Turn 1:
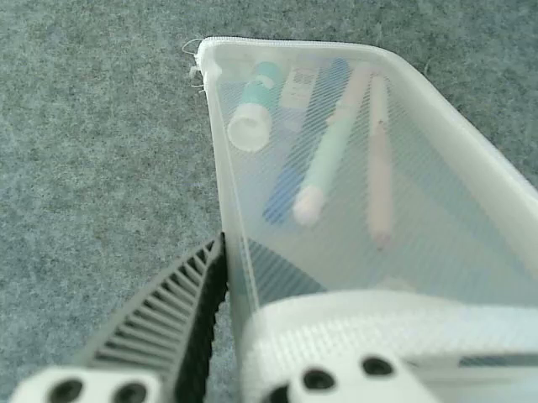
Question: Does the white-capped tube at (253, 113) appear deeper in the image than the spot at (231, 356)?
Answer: no

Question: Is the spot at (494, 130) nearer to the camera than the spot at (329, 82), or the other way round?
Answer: the spot at (329, 82)

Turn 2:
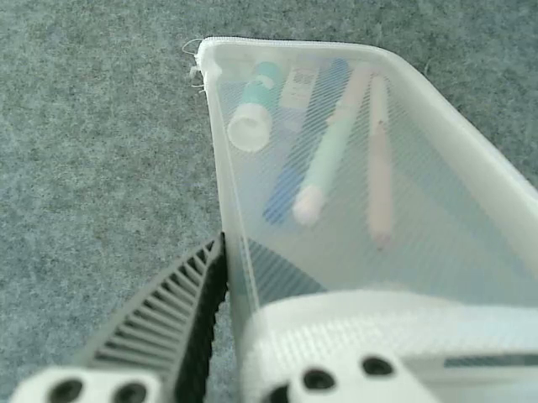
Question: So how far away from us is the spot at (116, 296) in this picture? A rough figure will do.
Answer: approximately 24 cm

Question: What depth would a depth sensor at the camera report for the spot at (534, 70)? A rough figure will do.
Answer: approximately 26 cm

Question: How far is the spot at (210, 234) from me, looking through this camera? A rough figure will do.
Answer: approximately 24 cm

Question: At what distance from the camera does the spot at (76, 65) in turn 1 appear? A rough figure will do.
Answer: approximately 25 cm

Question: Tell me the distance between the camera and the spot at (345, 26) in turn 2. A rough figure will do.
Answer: approximately 26 cm

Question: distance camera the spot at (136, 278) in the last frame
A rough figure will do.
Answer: approximately 24 cm

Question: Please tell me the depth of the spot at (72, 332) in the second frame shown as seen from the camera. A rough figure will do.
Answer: approximately 23 cm

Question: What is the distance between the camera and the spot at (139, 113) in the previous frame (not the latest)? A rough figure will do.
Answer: approximately 24 cm

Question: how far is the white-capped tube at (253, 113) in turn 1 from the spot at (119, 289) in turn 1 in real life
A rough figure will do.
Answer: approximately 14 cm

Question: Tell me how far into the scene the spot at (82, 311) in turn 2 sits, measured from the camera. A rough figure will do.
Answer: approximately 24 cm

